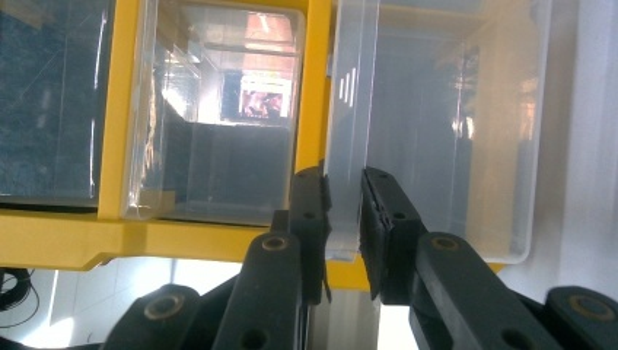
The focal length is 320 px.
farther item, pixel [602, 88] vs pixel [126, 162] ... pixel [126, 162]
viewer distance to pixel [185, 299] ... 6 centimeters
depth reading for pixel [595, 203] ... 12 centimeters
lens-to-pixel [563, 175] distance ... 14 centimeters
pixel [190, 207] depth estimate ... 17 centimeters
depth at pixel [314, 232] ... 7 centimeters
